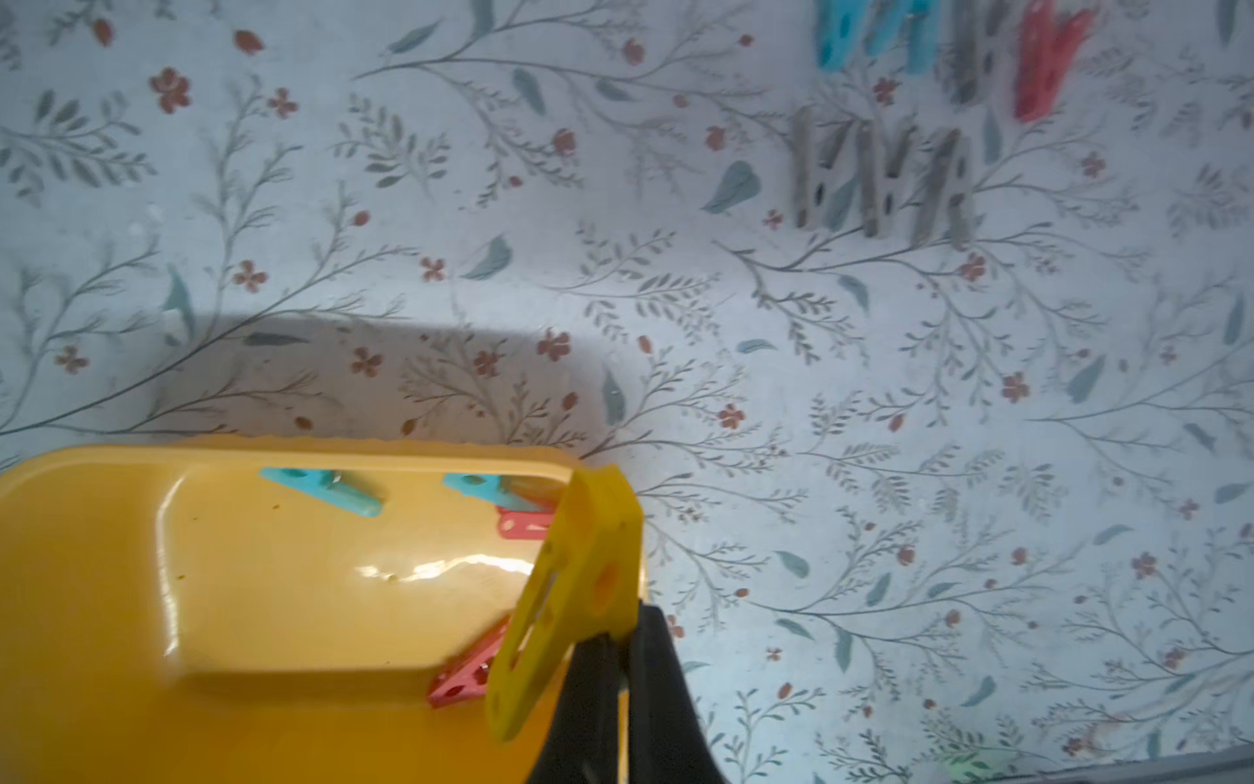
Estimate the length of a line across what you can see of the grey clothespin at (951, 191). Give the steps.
True size ≈ 2.8 cm
Edge pixels: (924, 186), (971, 195)
Size in pixels = √((971 - 924)² + (195 - 186)²) = 48 px
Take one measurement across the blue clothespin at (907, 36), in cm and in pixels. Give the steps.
True size ≈ 3.8 cm
Edge pixels: (869, 36), (938, 36)
Size in pixels = 938 - 869 = 69 px
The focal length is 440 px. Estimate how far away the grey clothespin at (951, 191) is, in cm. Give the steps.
Depth = focal length · true size / size in pixels = 440 · 2.8 / 48 = 25.7 cm
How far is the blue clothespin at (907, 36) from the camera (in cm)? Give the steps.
Depth = focal length · true size / size in pixels = 440 · 3.8 / 69 = 24.2 cm
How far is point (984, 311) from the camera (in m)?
0.260
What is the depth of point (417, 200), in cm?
21.5
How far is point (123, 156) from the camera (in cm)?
19.8
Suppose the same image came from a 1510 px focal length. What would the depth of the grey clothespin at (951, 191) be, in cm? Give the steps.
Depth = focal length · true size / size in pixels = 1510 · 2.8 / 48 = 88.1 cm
